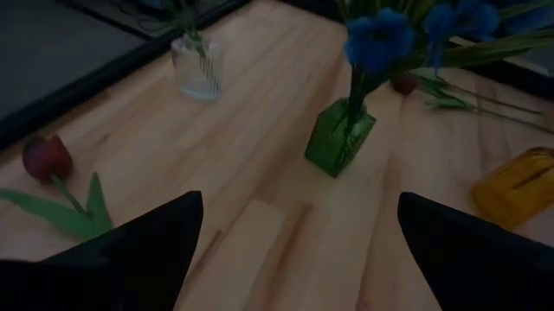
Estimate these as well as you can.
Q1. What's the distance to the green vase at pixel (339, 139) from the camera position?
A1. approximately 31.8 centimetres

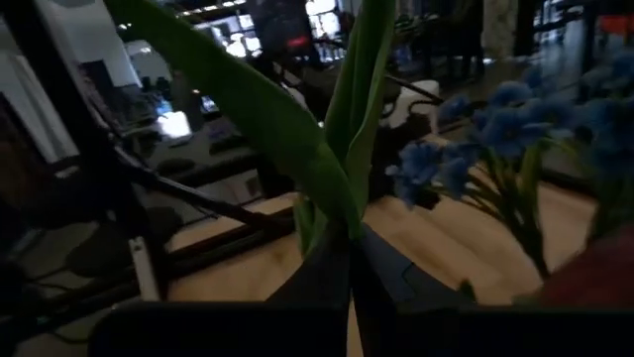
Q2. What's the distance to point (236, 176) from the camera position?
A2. approximately 99.9 centimetres

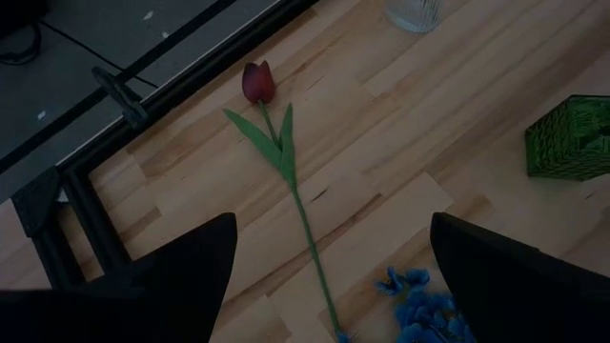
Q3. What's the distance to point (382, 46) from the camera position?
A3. approximately 36.7 centimetres

